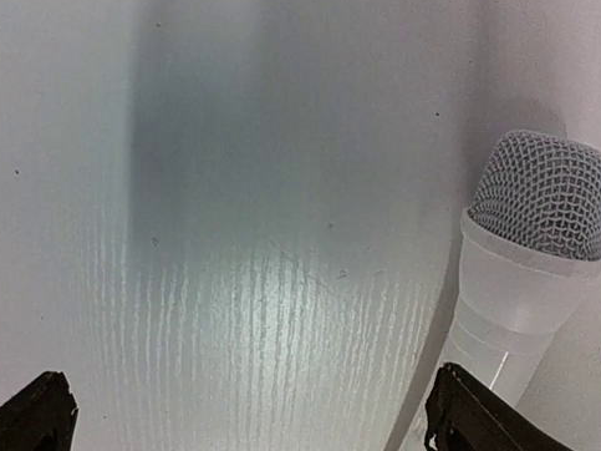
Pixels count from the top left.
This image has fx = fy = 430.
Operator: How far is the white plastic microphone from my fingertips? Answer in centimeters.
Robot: 9.1
